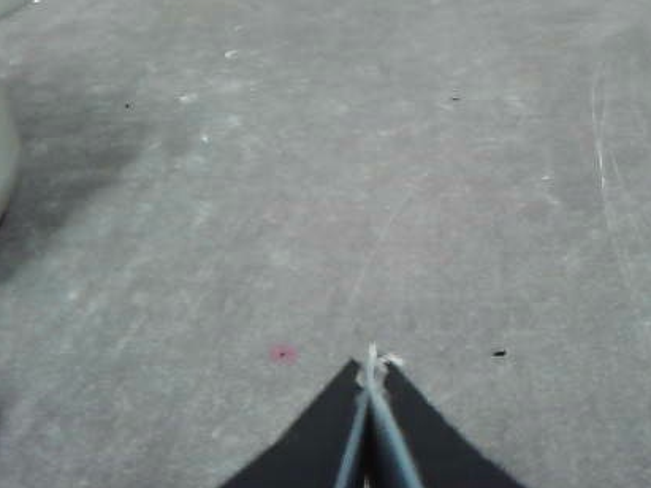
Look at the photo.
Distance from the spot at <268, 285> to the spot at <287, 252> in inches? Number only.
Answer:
1.0
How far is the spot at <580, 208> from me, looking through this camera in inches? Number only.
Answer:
14.4
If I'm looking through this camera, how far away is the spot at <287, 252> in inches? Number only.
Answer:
13.8
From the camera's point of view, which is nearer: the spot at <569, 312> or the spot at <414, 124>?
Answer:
spot at <569, 312>
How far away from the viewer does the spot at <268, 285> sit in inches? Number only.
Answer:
13.0
